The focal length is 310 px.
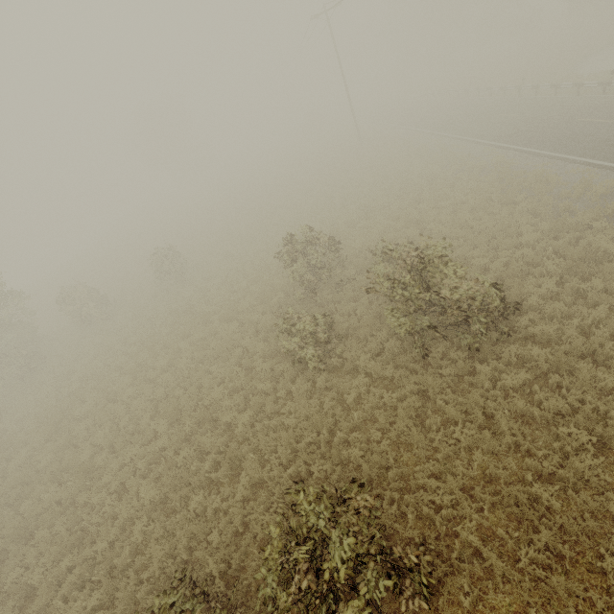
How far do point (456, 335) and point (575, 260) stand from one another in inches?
197

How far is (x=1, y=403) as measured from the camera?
18188mm

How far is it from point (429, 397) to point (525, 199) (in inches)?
465

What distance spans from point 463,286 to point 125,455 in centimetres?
1259

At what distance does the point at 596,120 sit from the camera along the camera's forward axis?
17.3 metres

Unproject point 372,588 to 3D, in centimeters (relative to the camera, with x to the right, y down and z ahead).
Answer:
(97, 415, 452)

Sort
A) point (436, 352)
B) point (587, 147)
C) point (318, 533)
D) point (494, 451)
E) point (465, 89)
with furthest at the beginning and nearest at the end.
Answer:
point (465, 89) → point (587, 147) → point (436, 352) → point (494, 451) → point (318, 533)

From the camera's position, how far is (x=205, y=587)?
6.64 meters

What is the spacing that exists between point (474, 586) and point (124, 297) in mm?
26749

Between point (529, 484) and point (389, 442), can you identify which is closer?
point (529, 484)

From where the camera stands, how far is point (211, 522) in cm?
843

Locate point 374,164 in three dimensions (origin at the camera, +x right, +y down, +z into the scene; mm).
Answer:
(6007, -12653, 27266)

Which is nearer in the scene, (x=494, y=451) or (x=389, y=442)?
(x=494, y=451)

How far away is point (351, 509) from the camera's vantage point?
514 centimetres

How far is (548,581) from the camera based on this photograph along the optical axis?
525cm

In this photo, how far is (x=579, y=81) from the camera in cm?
2256

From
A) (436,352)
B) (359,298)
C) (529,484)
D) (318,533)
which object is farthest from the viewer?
(359,298)

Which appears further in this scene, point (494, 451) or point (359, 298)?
point (359, 298)

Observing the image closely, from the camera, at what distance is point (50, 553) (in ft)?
29.8
